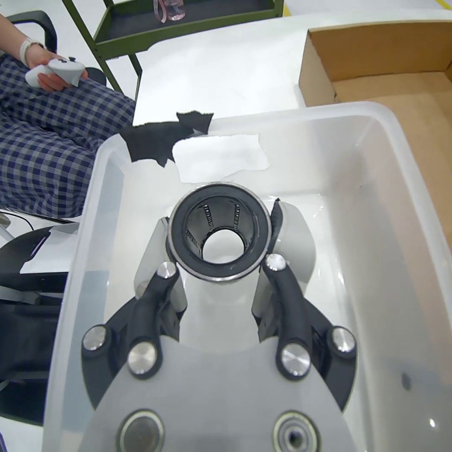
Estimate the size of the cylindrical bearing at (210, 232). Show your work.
True size ≈ 5.1 cm
Opposite edges: (168, 232), (271, 232)
Size in the image = 271 - 168 = 103 px
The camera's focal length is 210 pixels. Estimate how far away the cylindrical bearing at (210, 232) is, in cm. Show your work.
Distance from the camera = focal length * true size / size in the image = 210 * 5.1 / 103 = 10.4 cm
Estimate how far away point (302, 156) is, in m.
0.166
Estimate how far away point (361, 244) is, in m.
0.154
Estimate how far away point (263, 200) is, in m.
0.218
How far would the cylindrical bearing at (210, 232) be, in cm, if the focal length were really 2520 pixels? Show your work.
Distance from the camera = focal length * true size / size in the image = 2520 * 5.1 / 103 = 124.8 cm
